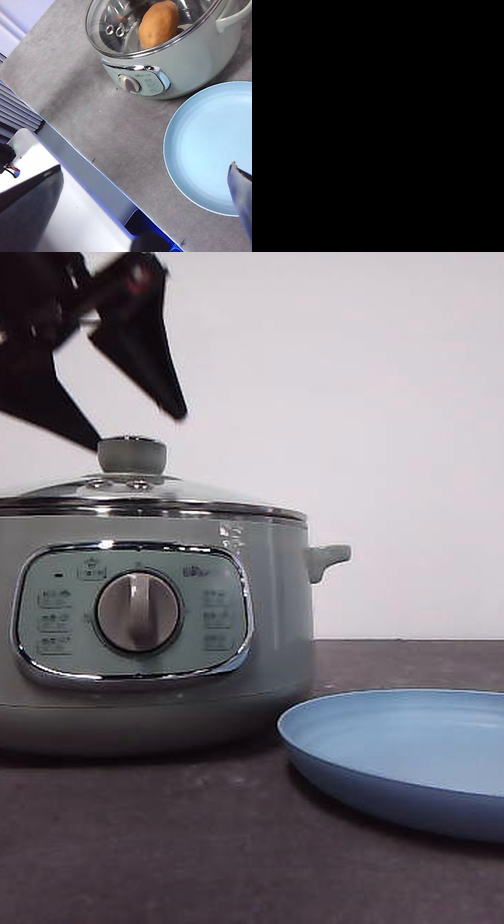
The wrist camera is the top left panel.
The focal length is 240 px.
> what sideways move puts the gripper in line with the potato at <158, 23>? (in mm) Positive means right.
20
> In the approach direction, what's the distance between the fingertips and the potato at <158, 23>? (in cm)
30.3
